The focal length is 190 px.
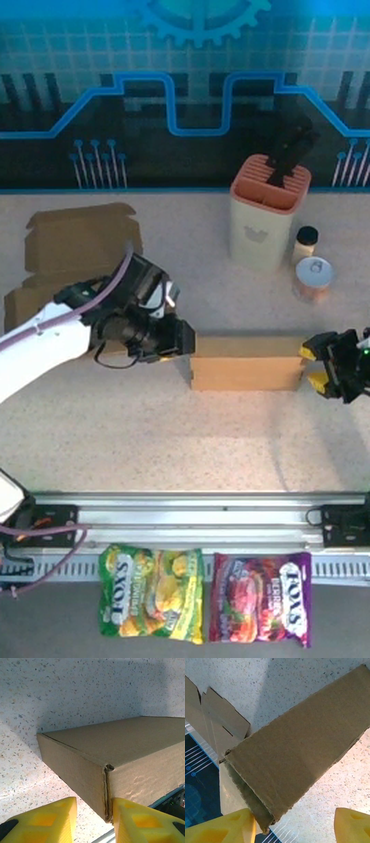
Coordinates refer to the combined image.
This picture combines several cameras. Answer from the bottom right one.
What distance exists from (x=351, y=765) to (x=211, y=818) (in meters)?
0.735

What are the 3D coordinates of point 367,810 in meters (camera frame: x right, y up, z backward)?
(0.127, -0.085, -0.251)

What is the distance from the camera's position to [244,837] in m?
0.076

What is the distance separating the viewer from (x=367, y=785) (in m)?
0.224

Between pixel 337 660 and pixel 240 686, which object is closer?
pixel 337 660

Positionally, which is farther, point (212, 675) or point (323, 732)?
point (212, 675)

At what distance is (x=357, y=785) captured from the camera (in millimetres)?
237

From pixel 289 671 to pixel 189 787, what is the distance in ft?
2.546

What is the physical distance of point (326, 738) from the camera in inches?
4.23

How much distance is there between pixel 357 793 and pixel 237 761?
21.2 cm

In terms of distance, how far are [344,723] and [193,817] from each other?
2.724 feet

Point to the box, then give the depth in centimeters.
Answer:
(306, 746), 10.2 centimeters

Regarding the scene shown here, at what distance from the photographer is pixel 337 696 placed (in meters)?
0.123

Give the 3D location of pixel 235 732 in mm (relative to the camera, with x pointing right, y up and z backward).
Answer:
(-90, 40, -406)

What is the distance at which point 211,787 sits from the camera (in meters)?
0.854

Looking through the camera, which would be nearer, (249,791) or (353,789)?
(249,791)

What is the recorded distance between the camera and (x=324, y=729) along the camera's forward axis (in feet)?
0.360

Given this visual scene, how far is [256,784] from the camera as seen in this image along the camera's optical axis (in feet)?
0.284
